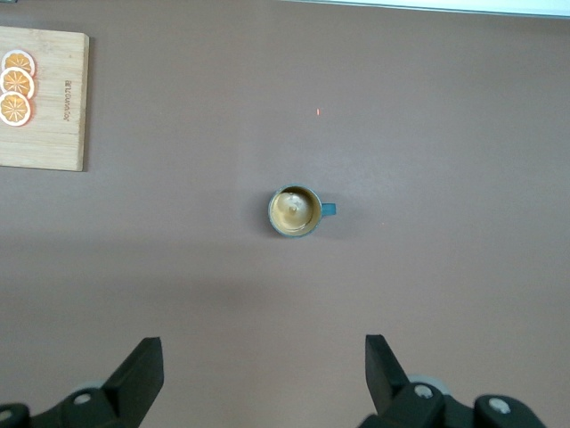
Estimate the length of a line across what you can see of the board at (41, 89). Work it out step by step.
Real size ≈ 23.7 cm
Opposite edges: (38, 168), (44, 31)
Size in pixels = √((44 - 38)² + (168 - 31)²) = 137 px
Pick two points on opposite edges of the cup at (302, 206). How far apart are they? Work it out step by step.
Real size ≈ 9.0 cm
Opposite edges: (285, 235), (312, 190)
Size in pixels = √((312 - 285)² + (235 - 190)²) = 52 px
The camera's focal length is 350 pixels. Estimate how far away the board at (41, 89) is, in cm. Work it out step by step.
Depth = focal length × real size / size in pixels = 350 × 23.7 / 137 = 60.5 cm
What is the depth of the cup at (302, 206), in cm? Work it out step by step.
Depth = focal length × real size / size in pixels = 350 × 9.0 / 52 = 60.6 cm
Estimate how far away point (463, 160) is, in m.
0.617
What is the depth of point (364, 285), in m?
0.625
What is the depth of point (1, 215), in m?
0.617
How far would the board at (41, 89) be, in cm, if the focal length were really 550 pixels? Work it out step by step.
Depth = focal length × real size / size in pixels = 550 × 23.7 / 137 = 95.1 cm
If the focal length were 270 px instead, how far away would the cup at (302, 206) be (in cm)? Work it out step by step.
Depth = focal length × real size / size in pixels = 270 × 9.0 / 52 = 46.7 cm
